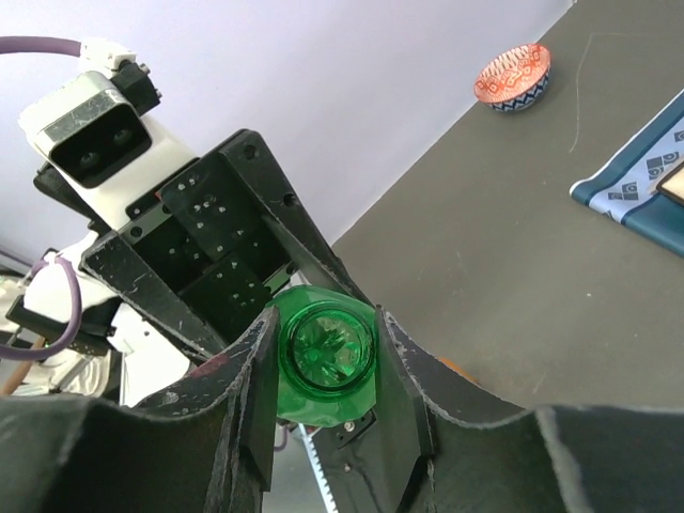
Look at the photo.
how much farther is the spot at pixel 337,471 compared to the spot at pixel 49,294
Answer in inches. Answer: Approx. 4.3 in.
Tell me if the spot at pixel 653,25 is farther away than the spot at pixel 26,313. Answer yes or no. Answer: Yes.
Report the depth value at the spot at pixel 310,64. Answer in inches. Answer: Approx. 26.5 in.
Give me the depth of the spot at pixel 199,244. Answer in inches. Answer: Approx. 8.9 in.
how far away is the spot at pixel 448,30 from the camera in this shot
Answer in inches. Answer: Approx. 28.5 in.
